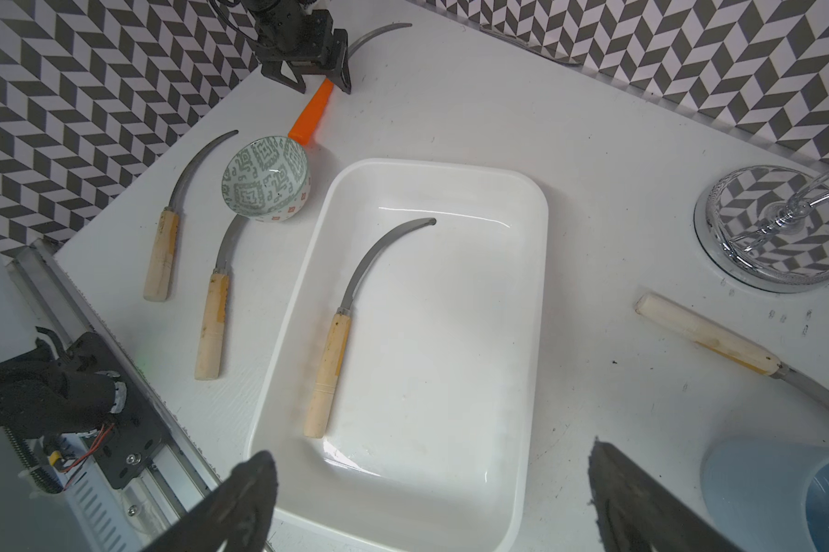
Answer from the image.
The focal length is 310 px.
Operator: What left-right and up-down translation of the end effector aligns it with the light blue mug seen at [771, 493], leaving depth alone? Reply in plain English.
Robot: For the TCP to aim directly at the light blue mug seen at [771, 493], the required in-plane correction is 0.309 meters to the right and 0.180 meters down.
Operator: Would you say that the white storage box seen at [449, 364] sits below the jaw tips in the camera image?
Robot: No.
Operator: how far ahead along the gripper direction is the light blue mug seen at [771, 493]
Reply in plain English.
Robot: In the pointing direction, the distance still to close between the jaws and the light blue mug seen at [771, 493] is 0.104 meters.
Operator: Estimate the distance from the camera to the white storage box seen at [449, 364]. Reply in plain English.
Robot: The estimated depth of the white storage box seen at [449, 364] from the camera is 0.341 meters.
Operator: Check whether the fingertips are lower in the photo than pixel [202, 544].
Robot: No.
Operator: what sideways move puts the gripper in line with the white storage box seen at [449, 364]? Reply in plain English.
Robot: Laterally, the white storage box seen at [449, 364] lies away from the gripper tips by 0.043 meters to the right.
